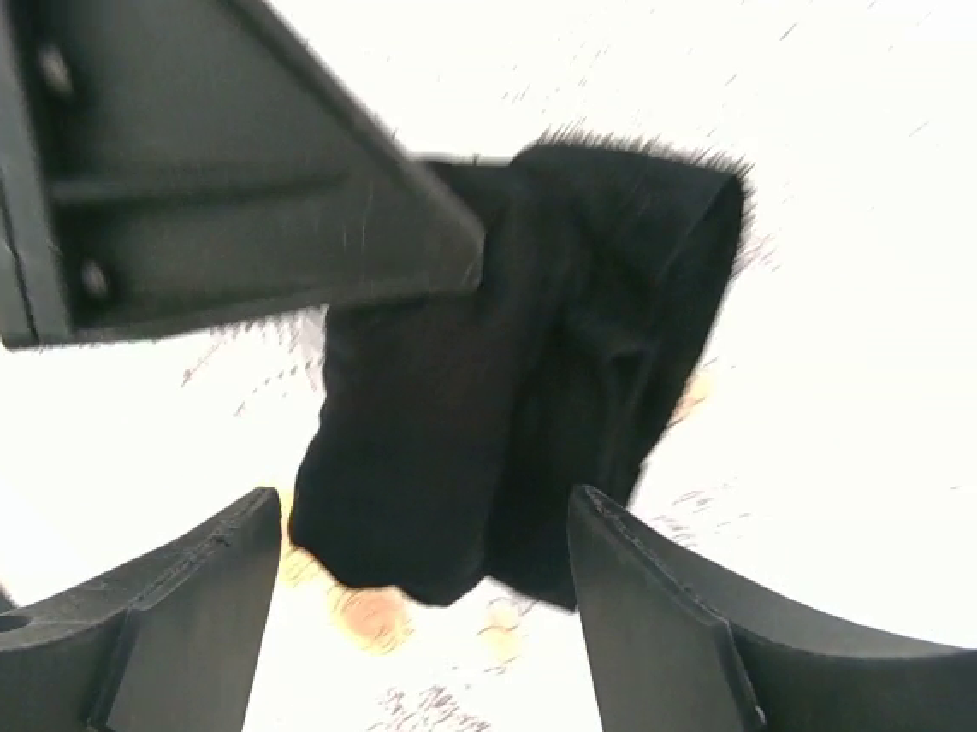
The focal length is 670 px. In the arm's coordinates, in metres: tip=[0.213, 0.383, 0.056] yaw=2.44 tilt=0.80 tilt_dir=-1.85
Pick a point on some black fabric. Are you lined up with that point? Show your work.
Black fabric: at (491, 401)
Spot straight below the gripper: (433, 498)
Gap right in the image ≈ 0.012 m
Gap up in the image ≈ 0.023 m
Image right, in the arm's axes = (cos(yaw), sin(yaw)) = (cos(2.44), sin(2.44)) = (-0.764, 0.645)
Image up, in the arm's axes = (-sin(yaw), cos(yaw)) = (-0.645, -0.764)
Move = gap right * image right + gap up * image up = 0.012 * (-0.764, 0.645) + 0.023 * (-0.645, -0.764) = (-0.024, -0.010) m
Target = tip + move = (0.213, 0.383) + (-0.024, -0.010) = (0.189, 0.373) m
Length of the move = sqrt((-0.024)^2 + (-0.010)^2) = 0.026 m
Lined up (within 0.02 m)? 0.026 >= 0.02, so no
